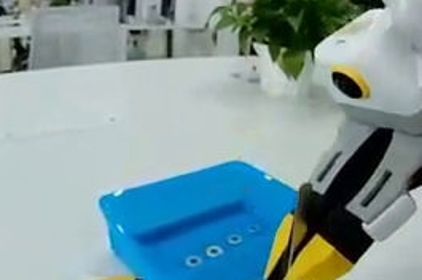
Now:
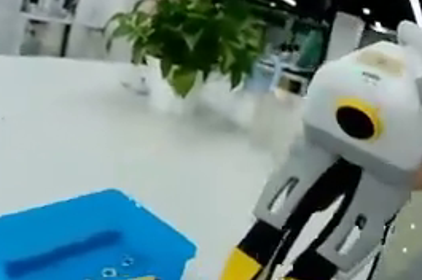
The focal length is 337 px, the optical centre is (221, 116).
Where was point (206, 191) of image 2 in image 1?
hidden
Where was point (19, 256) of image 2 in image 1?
[146, 227]
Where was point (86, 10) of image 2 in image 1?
[185, 13]
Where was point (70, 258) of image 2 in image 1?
[197, 228]
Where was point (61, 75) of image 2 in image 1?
[171, 73]
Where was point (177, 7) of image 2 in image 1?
out of view
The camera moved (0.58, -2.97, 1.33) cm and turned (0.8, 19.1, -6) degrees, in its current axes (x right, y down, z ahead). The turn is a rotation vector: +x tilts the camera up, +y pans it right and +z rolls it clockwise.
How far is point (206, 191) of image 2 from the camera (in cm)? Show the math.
Same point in image 1: hidden, so can't triangulate
Estimated depth ≈ 50.8 cm
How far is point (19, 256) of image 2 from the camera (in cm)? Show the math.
Same point in image 1: (146, 227)
Lens distortion: too large to triangulate
Estimated depth ≈ 25.0 cm
